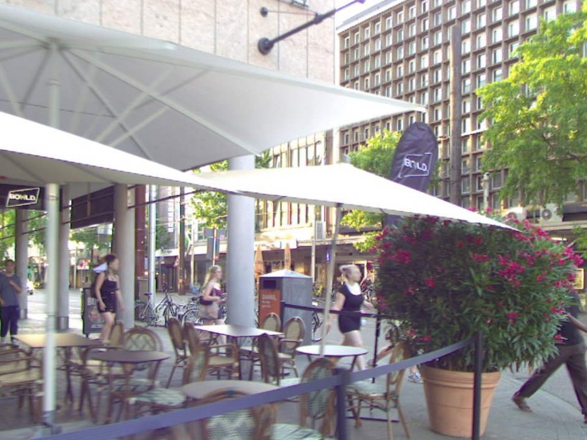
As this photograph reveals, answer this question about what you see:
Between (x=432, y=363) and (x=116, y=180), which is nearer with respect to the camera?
(x=432, y=363)

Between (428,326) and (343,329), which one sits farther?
(343,329)

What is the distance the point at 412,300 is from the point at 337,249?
3.58 ft

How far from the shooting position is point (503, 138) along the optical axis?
25.3 meters

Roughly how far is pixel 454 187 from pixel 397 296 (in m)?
24.4

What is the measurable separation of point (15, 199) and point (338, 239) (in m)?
10.3

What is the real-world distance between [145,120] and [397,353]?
2896mm

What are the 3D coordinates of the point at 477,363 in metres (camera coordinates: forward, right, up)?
(5.82, 1.70, -1.30)

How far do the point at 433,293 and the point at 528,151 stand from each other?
1963 centimetres

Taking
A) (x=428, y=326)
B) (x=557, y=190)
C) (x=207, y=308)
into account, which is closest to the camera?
(x=428, y=326)

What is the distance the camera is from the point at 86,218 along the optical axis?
47.1 feet

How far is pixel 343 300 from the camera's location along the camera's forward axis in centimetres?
842

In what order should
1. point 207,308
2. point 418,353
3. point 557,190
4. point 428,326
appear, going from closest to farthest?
point 428,326, point 418,353, point 207,308, point 557,190

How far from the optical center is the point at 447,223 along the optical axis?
33162 mm

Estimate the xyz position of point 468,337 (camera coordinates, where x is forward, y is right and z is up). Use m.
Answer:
(4.95, 1.37, -0.90)

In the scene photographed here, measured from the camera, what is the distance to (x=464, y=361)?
5648 millimetres

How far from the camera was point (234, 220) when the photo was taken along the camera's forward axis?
8776 millimetres

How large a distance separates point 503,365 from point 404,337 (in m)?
0.92

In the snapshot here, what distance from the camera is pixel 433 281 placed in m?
5.32

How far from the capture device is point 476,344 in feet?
17.6

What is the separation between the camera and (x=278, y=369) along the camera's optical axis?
8359 millimetres

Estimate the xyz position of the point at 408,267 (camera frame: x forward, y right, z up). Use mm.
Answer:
(5541, 1010, -413)
